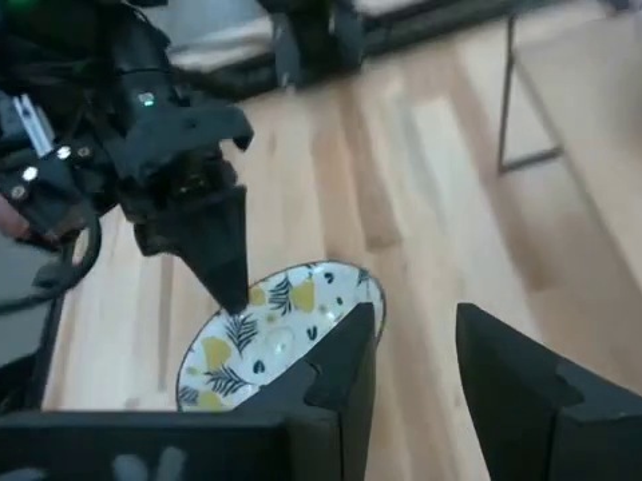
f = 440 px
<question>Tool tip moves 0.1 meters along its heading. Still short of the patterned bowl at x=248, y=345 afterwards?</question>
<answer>Yes.</answer>
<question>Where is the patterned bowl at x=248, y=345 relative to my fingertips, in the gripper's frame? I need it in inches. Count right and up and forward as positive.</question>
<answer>[-5, -6, 9]</answer>
